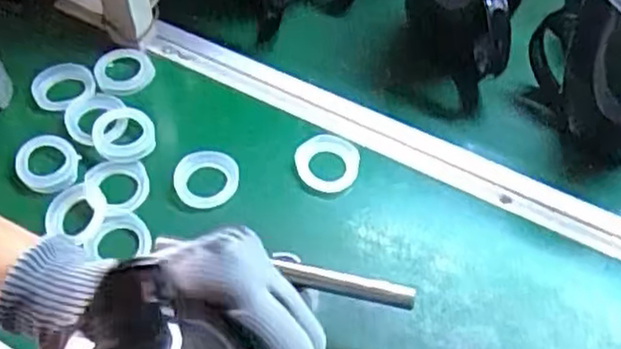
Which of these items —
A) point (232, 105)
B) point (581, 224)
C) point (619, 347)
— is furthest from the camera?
point (232, 105)

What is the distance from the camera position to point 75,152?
680 millimetres

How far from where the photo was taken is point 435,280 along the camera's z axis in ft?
1.987

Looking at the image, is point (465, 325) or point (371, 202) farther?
point (371, 202)

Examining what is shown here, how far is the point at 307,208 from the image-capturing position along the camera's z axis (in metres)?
0.658

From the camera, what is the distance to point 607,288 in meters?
0.613

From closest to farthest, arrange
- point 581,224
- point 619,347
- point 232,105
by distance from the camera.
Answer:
point 619,347 → point 581,224 → point 232,105

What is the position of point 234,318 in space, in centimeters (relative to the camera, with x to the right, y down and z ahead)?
(-3.0, 5.7, 28.0)

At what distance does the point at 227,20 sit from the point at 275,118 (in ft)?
0.836

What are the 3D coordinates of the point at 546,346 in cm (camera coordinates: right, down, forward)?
(18.9, 13.8, 57.3)

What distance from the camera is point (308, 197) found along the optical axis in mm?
665

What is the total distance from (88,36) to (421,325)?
477mm

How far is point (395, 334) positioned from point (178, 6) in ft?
1.741

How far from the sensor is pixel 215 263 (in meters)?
0.283

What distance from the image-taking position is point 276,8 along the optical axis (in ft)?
2.803

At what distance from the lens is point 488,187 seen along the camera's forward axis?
666 millimetres

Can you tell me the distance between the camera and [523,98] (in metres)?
0.723

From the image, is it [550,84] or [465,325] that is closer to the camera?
[465,325]

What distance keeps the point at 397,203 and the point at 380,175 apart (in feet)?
0.127

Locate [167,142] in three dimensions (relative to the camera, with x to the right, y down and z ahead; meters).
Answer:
(-0.135, -0.030, 0.673)

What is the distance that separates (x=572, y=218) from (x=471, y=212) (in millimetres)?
91

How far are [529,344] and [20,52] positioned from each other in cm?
61.2

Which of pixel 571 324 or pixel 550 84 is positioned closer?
pixel 571 324
